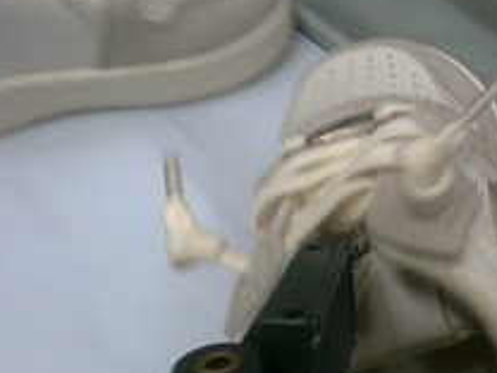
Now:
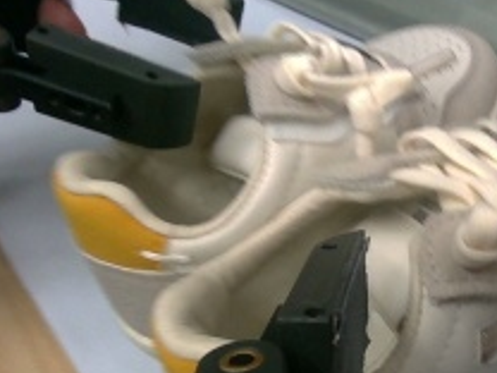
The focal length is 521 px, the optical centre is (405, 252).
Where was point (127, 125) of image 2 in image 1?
moved
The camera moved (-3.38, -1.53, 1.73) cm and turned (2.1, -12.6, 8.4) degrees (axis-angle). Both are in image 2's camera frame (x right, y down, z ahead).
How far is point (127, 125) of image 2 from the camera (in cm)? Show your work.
In image 1: it moved, so can't triangulate
Estimated depth ≈ 13.1 cm
